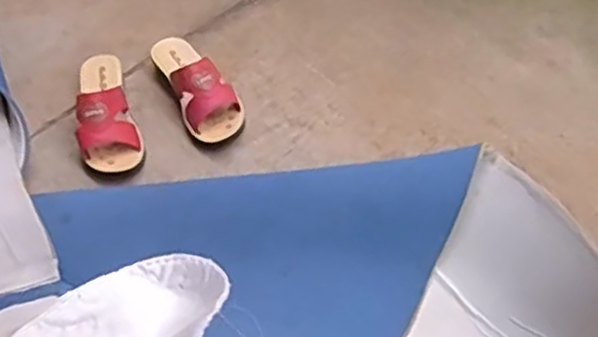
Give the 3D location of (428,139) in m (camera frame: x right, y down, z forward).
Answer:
(0.192, -0.043, 1.059)

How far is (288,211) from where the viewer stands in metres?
0.879

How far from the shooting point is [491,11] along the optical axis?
1234 millimetres

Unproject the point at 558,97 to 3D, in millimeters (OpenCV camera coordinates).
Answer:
(409, -112, 1129)

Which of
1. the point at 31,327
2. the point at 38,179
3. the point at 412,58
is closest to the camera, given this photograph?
the point at 31,327

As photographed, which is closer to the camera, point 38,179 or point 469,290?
point 469,290

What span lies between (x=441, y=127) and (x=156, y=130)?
426 mm

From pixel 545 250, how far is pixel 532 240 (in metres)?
0.019

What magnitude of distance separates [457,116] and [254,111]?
311 mm

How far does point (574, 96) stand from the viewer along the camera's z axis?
1.131 m

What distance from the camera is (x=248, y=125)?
1052 mm

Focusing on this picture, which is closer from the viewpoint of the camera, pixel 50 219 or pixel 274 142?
pixel 50 219

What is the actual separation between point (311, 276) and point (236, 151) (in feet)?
0.844

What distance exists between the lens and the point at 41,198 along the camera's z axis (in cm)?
94.1

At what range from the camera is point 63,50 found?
1194mm

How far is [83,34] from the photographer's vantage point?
1.209m

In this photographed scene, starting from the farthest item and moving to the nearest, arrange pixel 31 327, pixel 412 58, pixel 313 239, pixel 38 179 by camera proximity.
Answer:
pixel 412 58, pixel 38 179, pixel 313 239, pixel 31 327

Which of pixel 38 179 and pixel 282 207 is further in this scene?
pixel 38 179

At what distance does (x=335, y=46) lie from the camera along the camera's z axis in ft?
3.910

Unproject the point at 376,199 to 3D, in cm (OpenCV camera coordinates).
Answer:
(9.5, 3.8, 88.0)

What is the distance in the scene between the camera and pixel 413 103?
111.5 cm

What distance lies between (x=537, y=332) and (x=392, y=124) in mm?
372

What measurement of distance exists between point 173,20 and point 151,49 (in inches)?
3.68
